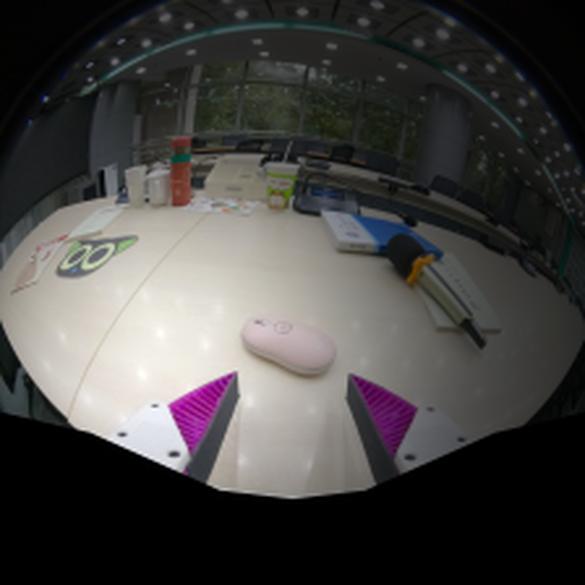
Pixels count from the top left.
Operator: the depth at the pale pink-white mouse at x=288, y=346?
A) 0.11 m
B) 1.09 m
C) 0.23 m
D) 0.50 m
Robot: C) 0.23 m
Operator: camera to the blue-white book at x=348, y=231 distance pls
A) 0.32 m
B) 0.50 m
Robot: B) 0.50 m
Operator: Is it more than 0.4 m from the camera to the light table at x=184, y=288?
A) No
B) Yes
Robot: A) No
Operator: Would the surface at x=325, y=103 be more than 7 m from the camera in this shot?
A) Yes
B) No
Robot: B) No
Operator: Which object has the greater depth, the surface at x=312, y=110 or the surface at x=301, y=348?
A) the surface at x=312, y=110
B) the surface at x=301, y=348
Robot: A) the surface at x=312, y=110
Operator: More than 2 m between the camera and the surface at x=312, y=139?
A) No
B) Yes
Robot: B) Yes
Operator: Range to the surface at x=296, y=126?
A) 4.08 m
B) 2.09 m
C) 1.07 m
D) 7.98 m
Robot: A) 4.08 m
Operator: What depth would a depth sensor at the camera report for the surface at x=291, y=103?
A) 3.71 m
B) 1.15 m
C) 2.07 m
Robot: A) 3.71 m
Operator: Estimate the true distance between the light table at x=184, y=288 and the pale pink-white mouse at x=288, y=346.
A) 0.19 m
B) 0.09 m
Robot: A) 0.19 m
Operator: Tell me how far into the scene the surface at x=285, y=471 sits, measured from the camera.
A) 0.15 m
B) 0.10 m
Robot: A) 0.15 m
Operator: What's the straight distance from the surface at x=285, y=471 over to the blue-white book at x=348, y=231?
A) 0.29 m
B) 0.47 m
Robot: B) 0.47 m
